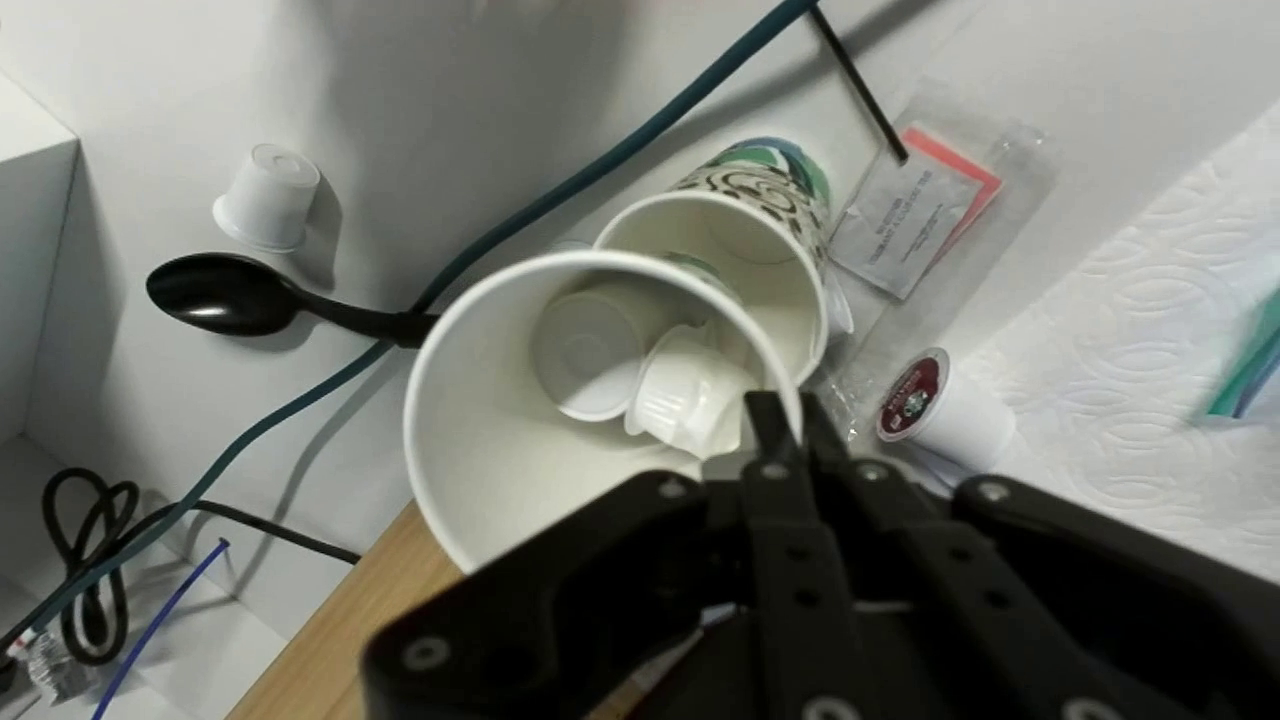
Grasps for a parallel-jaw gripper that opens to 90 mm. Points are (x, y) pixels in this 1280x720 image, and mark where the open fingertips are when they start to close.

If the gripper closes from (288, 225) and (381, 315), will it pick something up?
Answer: No

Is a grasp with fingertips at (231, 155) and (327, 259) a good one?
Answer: Yes

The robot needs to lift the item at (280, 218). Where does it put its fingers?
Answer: [[233, 143], [336, 246]]

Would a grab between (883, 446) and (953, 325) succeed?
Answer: Yes

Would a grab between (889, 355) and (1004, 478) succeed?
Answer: Yes

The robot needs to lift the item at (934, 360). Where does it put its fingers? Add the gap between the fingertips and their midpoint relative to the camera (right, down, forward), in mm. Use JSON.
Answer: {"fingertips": [[928, 472], [948, 319]], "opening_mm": 89, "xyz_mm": [140, 19, 349]}

